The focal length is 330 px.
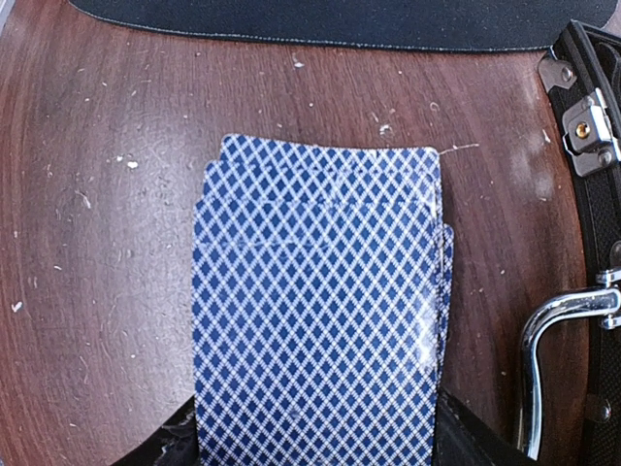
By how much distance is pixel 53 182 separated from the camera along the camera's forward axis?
0.107 metres

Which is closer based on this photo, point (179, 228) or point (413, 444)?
point (413, 444)

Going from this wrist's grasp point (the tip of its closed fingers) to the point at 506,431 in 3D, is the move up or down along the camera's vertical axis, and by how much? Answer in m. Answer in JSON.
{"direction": "down", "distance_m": 0.019}

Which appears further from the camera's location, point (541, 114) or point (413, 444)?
point (541, 114)

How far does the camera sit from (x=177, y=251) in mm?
102

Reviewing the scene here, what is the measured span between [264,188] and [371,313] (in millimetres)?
39

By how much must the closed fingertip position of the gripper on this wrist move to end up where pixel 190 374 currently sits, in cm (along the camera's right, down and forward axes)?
(-4.3, -0.8, 0.4)

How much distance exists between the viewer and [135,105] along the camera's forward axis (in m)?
0.111

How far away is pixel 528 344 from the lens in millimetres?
86

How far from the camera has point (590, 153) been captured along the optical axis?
8.7 cm

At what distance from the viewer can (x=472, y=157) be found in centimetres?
10.6

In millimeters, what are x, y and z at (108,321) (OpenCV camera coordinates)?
(-74, 33, 99)

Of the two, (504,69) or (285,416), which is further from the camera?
(504,69)

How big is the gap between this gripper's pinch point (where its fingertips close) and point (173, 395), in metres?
0.050

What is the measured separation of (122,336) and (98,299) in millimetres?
16

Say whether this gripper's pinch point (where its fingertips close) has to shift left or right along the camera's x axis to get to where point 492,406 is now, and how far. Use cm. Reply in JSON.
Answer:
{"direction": "right", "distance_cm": 6.1}

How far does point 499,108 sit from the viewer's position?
0.358ft

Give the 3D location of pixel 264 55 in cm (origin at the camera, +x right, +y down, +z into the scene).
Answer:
(-1.9, -6.7, 11.3)

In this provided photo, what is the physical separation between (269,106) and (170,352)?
0.298 ft

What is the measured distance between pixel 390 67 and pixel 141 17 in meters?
0.115

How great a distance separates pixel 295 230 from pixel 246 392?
0.133ft

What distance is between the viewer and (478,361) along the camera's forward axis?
0.096 meters

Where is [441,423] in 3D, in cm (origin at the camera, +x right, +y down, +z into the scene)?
(3.5, 5.3, 7.6)

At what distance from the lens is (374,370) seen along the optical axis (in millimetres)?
73

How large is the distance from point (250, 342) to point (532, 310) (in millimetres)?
96
